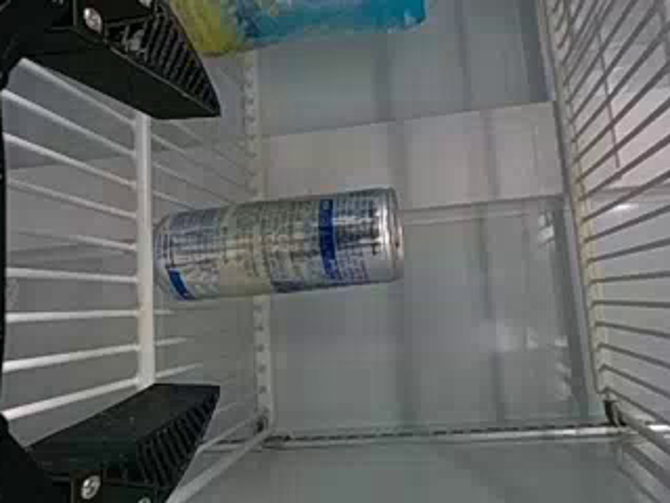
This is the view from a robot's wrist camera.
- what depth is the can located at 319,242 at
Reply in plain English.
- 22.9 centimetres or so.
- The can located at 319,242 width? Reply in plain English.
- Roughly 4.8 centimetres.
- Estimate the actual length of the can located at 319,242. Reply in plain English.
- Around 13.1 centimetres long.
